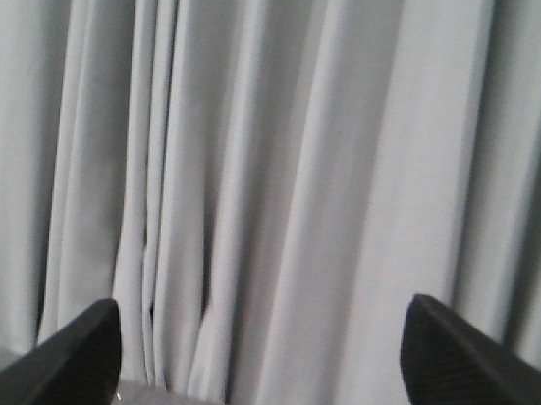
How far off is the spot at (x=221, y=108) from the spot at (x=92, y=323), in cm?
approx 63.2 centimeters
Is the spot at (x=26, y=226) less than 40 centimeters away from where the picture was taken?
No
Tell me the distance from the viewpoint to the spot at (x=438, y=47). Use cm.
The spot at (x=438, y=47) sits about 60.5 centimeters away.
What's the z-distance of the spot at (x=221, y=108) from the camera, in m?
I'd estimate 0.706 meters.
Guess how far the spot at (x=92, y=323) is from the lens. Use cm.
Depth: 9.7 centimeters.
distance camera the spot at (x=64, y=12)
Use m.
0.732 meters or so.
